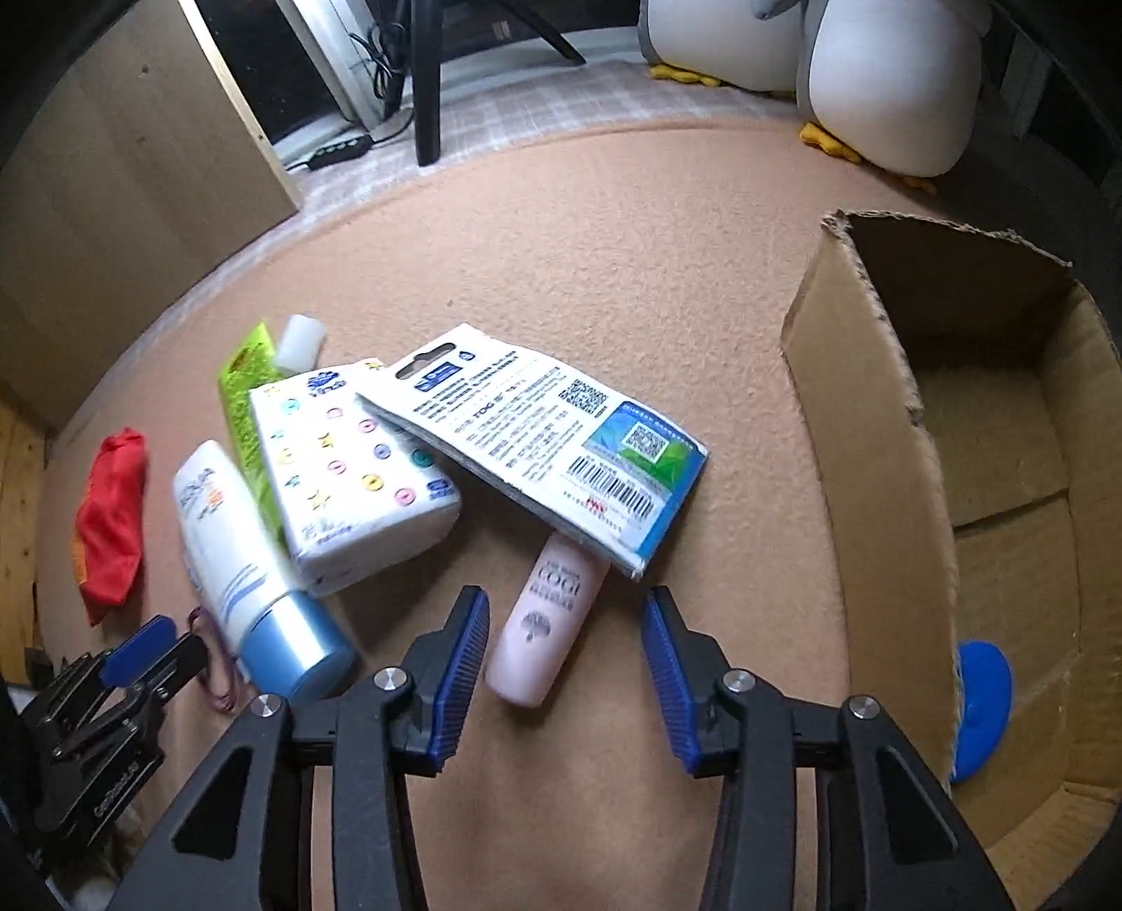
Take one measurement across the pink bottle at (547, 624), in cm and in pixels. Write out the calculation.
True size ≈ 2.0 cm
Endpoints: (513, 607), (575, 639)
Size in the image = sqrt((575 - 513)^2 + (639 - 607)^2) = 70 px
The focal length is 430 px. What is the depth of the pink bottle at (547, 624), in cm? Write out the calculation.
Depth = focal length * true size / size in the image = 430 * 2.0 / 70 = 12.3 cm
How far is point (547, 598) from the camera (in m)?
0.12
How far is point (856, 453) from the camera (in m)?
0.10
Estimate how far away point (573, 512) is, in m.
0.11
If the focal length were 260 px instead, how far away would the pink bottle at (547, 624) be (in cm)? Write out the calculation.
Depth = focal length * true size / size in the image = 260 * 2.0 / 70 = 7.4 cm
